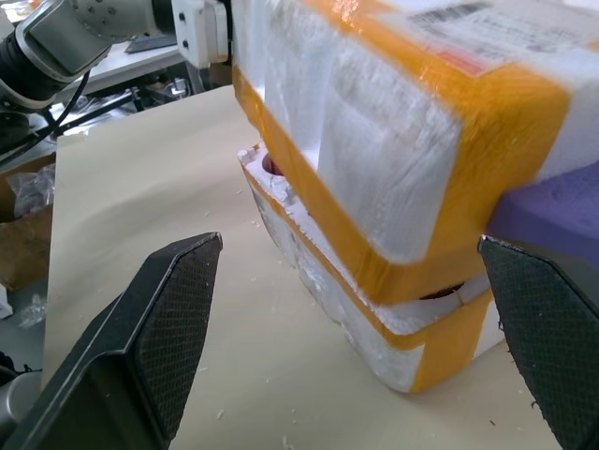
Query: Depth reading at the spot at pixel (196,339)? Give it in cm.
Result: 8.1cm
Query: Distance of the spot at pixel (572,286) from camera < 20cm?
Result: yes
Query: the camera and the spot at pixel (569,359) more than 4cm apart?
Result: yes
Query: Find the distance between the spot at pixel (353,351) and the camera. Give it in cm.
Result: 29.6cm
